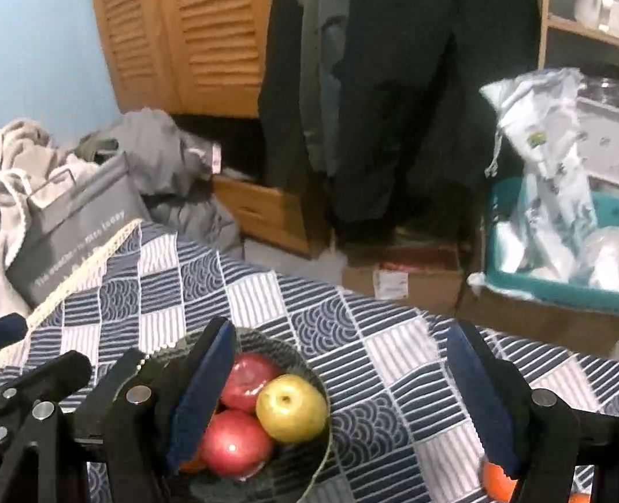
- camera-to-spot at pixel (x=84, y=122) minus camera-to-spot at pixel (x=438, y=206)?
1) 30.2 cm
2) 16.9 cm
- 1
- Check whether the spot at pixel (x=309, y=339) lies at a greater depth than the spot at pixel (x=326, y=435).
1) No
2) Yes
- 2
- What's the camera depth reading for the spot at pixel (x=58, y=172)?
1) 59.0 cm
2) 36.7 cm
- 1
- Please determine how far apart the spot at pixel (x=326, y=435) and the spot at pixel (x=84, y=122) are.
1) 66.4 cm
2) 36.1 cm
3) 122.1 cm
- 3
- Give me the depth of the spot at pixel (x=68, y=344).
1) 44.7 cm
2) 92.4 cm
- 1
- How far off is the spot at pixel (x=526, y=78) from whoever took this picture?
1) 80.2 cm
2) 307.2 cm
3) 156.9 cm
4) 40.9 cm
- 4
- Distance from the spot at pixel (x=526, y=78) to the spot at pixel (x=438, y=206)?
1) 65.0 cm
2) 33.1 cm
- 2
